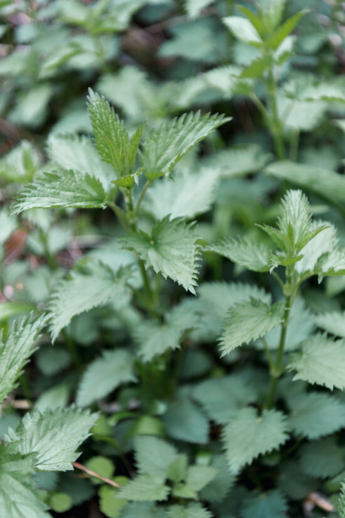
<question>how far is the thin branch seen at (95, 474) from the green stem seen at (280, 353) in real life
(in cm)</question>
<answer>14.5 cm.</answer>
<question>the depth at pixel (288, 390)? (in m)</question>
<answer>0.484 m.</answer>
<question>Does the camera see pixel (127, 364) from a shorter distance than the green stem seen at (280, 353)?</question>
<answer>No.</answer>
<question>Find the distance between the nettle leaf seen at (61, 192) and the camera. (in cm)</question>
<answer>40.6 cm.</answer>
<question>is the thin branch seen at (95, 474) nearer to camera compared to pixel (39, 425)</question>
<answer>No.</answer>
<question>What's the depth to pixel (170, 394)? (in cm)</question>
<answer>52.0 cm.</answer>
